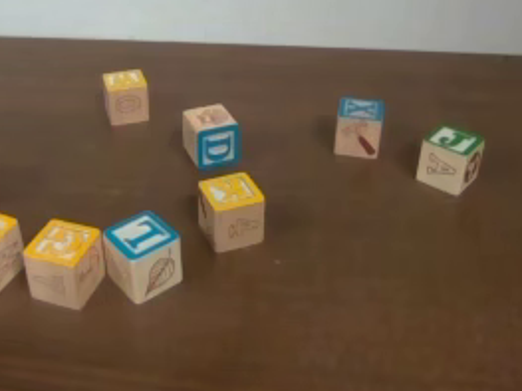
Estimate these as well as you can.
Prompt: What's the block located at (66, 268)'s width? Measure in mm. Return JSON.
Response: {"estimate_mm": 42}

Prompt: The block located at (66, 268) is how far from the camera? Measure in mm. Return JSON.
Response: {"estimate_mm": 319}

